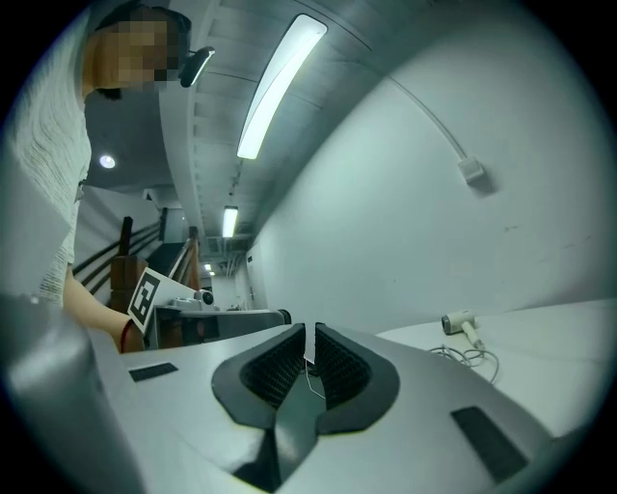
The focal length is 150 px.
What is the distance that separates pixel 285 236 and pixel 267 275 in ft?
3.080

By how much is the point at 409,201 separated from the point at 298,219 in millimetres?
1038

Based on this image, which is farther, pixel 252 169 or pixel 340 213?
pixel 252 169

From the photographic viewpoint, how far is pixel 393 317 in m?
0.685

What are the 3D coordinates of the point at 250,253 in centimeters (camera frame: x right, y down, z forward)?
(-130.0, 10.2, 304.9)

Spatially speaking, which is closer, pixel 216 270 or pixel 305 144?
pixel 305 144

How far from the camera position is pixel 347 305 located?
0.960 metres

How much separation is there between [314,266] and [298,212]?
1.900 ft

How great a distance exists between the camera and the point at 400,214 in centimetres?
65.2

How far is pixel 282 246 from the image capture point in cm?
177.8

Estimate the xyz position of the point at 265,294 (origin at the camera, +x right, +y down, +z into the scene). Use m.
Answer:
(-0.770, 0.806, 2.424)

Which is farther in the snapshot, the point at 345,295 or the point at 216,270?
the point at 216,270

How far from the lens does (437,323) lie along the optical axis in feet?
1.512

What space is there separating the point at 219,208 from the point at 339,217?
2.176 meters

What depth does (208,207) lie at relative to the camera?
210.3 centimetres

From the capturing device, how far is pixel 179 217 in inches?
128.77

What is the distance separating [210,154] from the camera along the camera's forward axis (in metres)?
1.259
